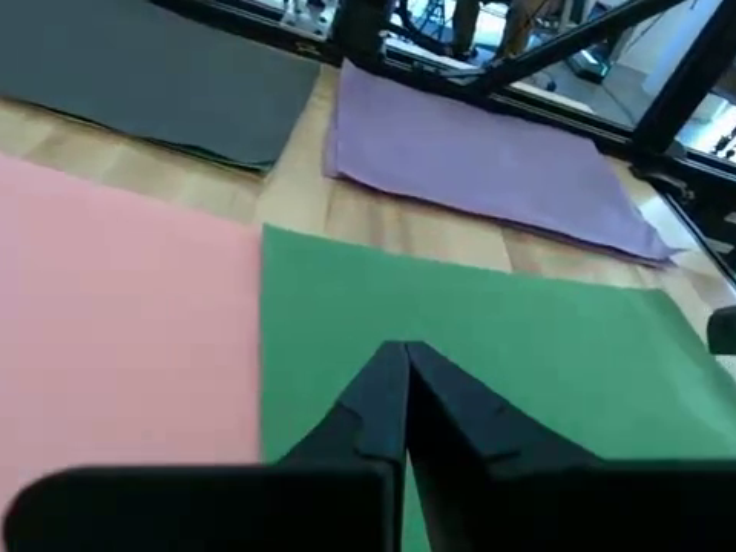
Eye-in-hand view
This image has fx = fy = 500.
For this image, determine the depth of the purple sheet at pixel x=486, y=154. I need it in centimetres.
Its depth is about 46.7 cm.

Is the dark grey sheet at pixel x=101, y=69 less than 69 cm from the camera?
yes

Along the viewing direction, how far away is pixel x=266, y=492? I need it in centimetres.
I'd say 3.5 cm.

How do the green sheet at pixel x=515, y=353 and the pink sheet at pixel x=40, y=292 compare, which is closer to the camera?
Looks like the pink sheet.

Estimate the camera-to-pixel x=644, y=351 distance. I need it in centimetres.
Roughly 31.7 cm from the viewpoint.

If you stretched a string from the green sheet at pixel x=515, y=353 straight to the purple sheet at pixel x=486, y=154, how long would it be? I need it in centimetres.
About 24.7 cm, straight-line.

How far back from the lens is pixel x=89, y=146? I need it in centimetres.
About 30.1 cm from the camera.

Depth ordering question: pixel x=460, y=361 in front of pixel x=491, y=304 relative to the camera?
yes

